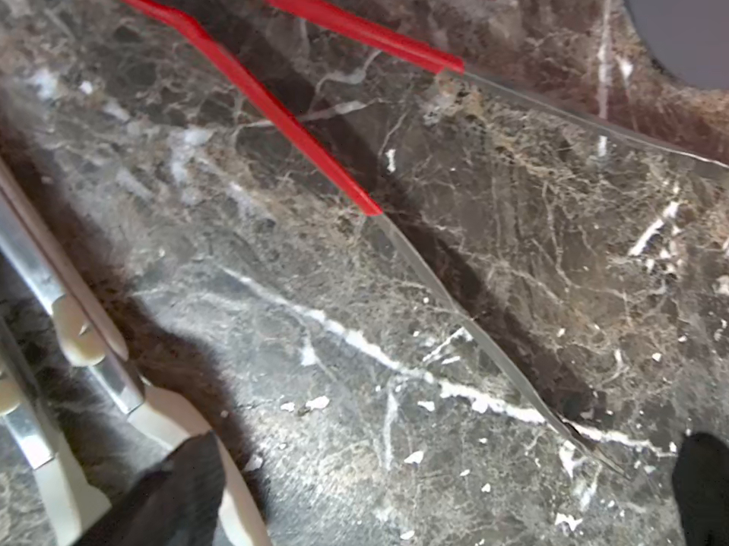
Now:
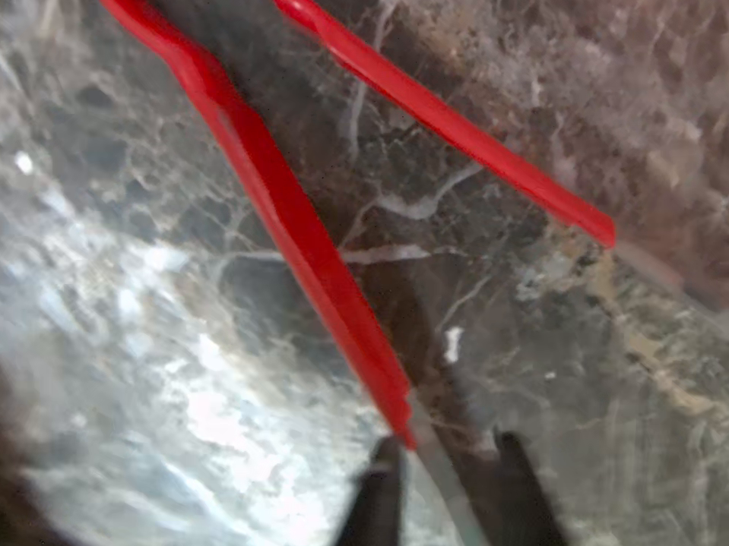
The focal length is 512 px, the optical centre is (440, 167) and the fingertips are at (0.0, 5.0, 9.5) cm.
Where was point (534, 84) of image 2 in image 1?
out of view
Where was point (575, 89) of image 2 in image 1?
out of view
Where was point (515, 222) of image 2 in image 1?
[416, 76]
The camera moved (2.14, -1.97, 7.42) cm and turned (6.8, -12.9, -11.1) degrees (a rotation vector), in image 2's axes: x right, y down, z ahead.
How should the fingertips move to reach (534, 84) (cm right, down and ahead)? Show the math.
Same point in image 1: out of view, so can't triangulate
Depth ≈ 12.8 cm
Right of the camera ≈ 2.4 cm
Down from the camera ≈ -1.9 cm
From the fingertips = (right, down, depth) − fingertips = (2.4, -1.9, 12.8) − (0.0, 5.0, 9.5) = (2.4, -6.9, 3.3) cm
Would the fingertips close on that exact spot? no
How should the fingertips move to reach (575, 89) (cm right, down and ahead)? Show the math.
Same point in image 1: out of view, so can't triangulate
Depth ≈ 13.0 cm
Right of the camera = (x − centre x) × depth ÷ focal length = (575 − 440) × 13.0 ÷ 512 = 3.4 cm
Down from the camera = (y − centre y) × depth ÷ focal length = (89 − 167) × 13.0 ÷ 512 = -2.0 cm
From the fingertips = (right, down, depth) − fingertips = (3.4, -2.0, 13.0) − (0.0, 5.0, 9.5) = (3.4, -7.0, 3.5) cm
Would the fingertips close on that exact spot? no
